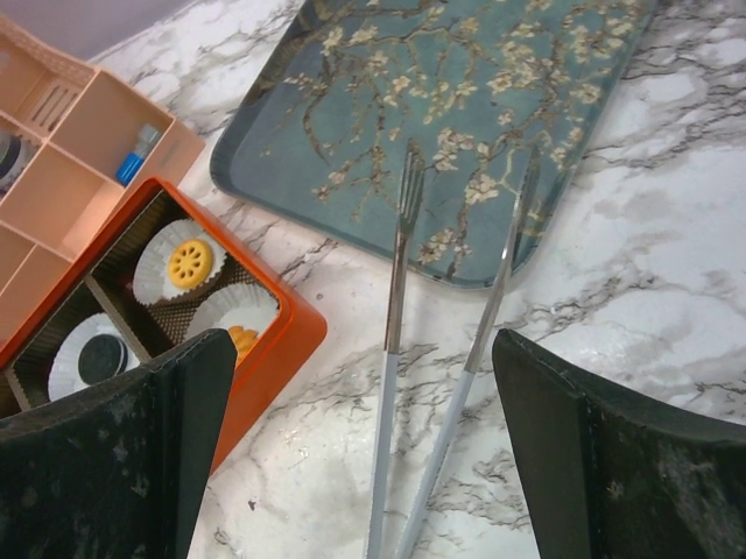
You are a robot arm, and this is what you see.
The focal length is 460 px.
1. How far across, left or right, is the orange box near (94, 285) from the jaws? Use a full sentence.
Measured sideways from the fingers, the position of the orange box near (94, 285) is 230 millimeters left.
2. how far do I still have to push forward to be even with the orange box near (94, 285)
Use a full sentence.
The remaining forward travel before the fingers are even with the orange box near (94, 285) is 164 millimeters.
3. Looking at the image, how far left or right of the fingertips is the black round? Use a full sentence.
In the left-right direction, the black round is displaced from the claw by 230 millimeters left.
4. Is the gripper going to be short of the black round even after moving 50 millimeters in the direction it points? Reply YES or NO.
YES
